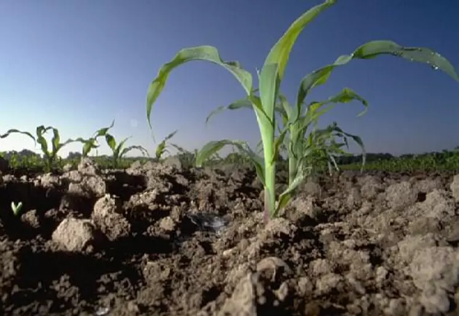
Compute the norm of the vector from pixel (78, 237) to the green leaf at (191, 56). [cm]
Answer: ~25.7 cm
Tell me the distance from the camera to the green leaf at (191, 56). [cm]
Answer: ~66.9 cm
Pixel (78, 237) closer than 40 cm to the lens? Return a boolean.
Answer: False
